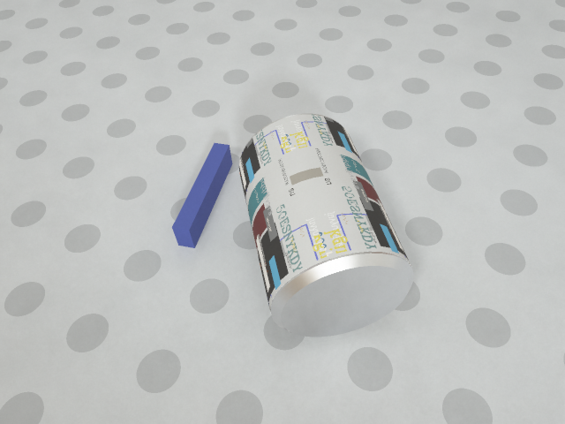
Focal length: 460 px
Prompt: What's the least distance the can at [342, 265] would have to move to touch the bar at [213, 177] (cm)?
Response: 2.5 centimeters

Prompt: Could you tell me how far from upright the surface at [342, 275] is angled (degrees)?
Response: 1°

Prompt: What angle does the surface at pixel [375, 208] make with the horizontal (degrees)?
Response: 43°

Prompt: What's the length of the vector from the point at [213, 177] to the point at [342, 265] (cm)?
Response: 14.2 centimeters

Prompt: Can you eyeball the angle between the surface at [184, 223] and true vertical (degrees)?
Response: 90°

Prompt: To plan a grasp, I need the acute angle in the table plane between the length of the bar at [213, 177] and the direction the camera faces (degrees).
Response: 17°

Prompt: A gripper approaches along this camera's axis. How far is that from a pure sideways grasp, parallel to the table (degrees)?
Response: 50°

